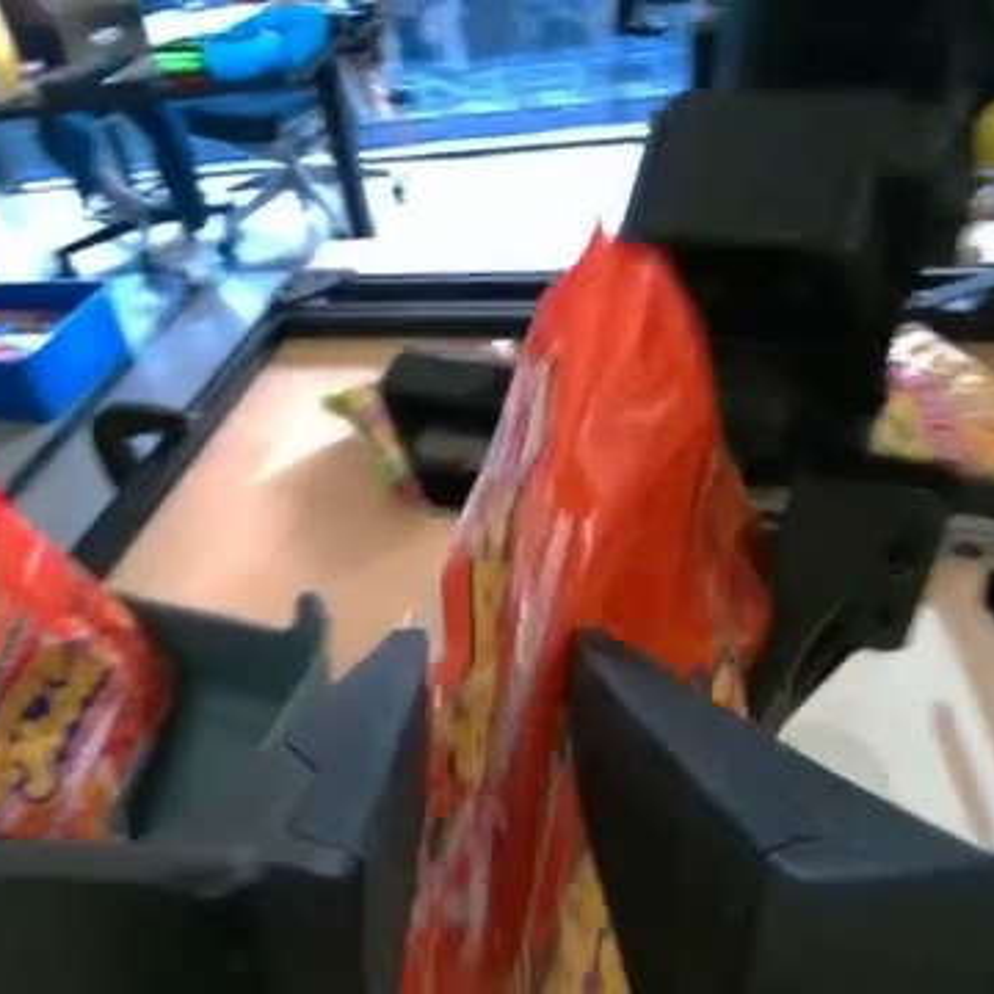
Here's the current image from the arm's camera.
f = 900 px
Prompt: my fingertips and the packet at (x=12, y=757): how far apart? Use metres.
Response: 0.290

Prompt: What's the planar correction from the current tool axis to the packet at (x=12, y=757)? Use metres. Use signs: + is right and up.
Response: -0.162, -0.150

